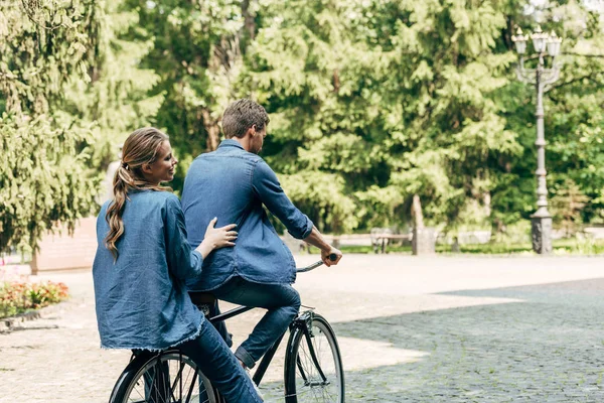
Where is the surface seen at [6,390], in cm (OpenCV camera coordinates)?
(-214, 136, 771)

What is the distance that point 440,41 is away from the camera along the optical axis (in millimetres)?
31922

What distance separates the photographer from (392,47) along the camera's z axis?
33875 millimetres

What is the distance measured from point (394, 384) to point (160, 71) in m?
33.8

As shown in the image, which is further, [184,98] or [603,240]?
[184,98]

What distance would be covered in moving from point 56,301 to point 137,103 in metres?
23.7

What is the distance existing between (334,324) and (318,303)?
2675mm

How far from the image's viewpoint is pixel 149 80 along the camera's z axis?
3738 cm

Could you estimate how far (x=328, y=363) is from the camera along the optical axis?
571cm

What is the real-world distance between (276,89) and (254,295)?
32.1 metres

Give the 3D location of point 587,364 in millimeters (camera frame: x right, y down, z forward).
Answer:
(2261, 1288, 8445)

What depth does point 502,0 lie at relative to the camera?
31516 mm

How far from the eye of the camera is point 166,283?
14.0 feet

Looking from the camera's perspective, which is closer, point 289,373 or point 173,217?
point 173,217

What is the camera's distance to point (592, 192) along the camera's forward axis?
32.6m

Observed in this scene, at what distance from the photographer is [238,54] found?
40031 mm

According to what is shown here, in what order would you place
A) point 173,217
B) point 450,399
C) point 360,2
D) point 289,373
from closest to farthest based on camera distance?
point 173,217 → point 289,373 → point 450,399 → point 360,2

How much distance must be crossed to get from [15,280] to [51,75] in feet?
11.7

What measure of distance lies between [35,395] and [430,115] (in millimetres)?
26278

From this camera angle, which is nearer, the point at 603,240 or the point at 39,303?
the point at 39,303

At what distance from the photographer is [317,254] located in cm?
2988

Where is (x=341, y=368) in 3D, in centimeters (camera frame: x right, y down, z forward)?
(22, 91, 580)

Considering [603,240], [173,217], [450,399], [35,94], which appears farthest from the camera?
[603,240]
